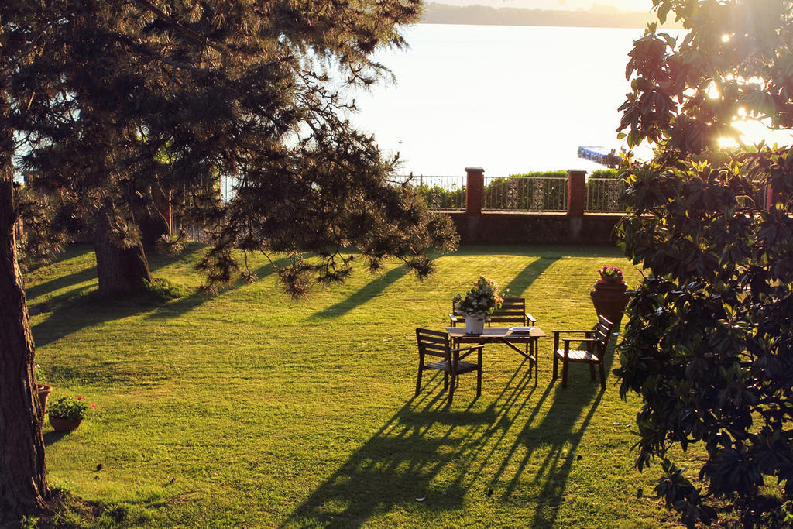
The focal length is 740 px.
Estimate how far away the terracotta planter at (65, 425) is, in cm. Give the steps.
Edges: (48, 419), (82, 420)
Real size ~ 42.1 cm
Size in pixels = sqrt((82 - 48)**2 + (420 - 419)**2) = 34 px
Depth = focal length * real size / size in pixels = 740 * 42.1 / 34 = 916.3 cm
